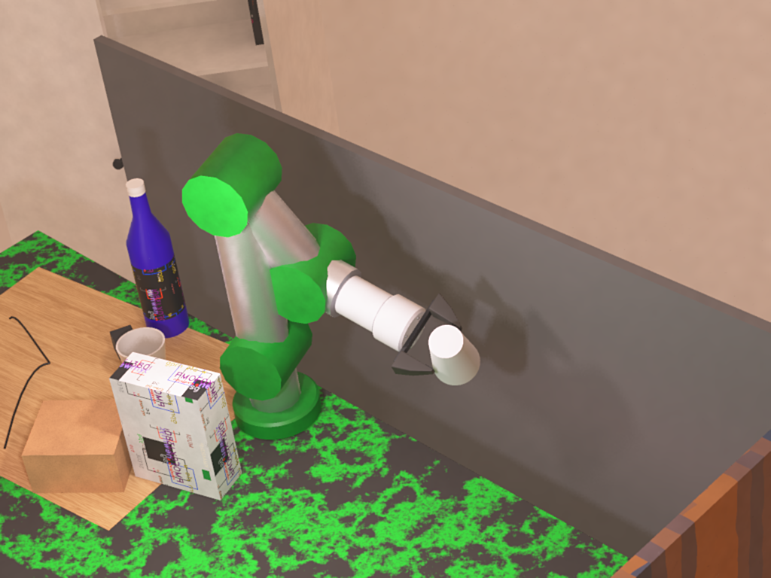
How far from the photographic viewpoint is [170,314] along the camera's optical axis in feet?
10.187

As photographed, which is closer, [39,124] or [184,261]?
[184,261]

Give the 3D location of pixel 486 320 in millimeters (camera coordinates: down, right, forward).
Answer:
(53, 167, 2950)

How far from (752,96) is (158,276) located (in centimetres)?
254.4

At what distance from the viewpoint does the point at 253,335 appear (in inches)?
109.89

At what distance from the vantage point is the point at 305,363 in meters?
3.456

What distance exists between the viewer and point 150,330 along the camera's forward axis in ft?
9.895

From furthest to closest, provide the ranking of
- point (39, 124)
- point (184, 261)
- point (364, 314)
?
point (39, 124)
point (184, 261)
point (364, 314)

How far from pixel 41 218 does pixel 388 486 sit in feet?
6.531

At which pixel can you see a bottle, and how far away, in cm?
(154, 266), 304.1 cm

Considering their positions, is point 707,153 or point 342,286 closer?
point 342,286

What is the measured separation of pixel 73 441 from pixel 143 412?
0.484ft

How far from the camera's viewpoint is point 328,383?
3430 mm

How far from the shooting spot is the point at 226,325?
3606 millimetres

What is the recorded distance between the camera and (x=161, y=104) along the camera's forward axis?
3343 mm

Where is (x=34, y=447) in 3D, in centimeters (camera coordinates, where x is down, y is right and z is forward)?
(24.9, -55.1, 281.0)

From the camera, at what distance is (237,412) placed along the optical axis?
9.504 feet

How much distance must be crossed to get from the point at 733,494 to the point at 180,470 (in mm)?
1107
